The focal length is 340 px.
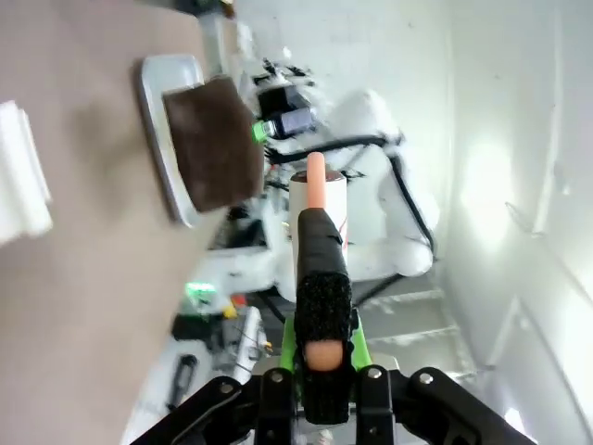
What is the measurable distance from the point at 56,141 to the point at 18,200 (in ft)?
0.558

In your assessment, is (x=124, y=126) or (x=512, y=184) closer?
(x=124, y=126)

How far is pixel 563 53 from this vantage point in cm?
127.2

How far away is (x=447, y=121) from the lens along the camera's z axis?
3.318 metres

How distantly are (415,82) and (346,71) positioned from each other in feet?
2.439

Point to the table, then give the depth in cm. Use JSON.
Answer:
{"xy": [83, 277], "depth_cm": 36.9}

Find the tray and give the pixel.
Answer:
(151,80)

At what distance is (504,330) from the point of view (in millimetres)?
2413

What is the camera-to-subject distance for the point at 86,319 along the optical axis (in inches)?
14.23

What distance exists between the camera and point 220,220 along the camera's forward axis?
951 mm

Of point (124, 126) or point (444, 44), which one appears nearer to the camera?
point (124, 126)

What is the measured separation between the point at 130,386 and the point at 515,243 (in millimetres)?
2671

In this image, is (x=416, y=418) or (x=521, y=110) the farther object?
(x=521, y=110)

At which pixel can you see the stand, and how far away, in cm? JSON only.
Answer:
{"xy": [22, 181], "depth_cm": 19.6}

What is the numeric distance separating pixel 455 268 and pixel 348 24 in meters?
2.964

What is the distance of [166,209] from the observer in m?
0.623

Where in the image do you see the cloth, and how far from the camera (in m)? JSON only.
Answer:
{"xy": [214, 139], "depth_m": 0.405}

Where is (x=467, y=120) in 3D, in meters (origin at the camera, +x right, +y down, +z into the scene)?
(1.665, -1.040, 2.891)

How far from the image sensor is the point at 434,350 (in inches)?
125.79

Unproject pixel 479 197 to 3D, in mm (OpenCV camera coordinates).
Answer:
(1731, -290, 2868)

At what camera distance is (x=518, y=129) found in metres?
2.000
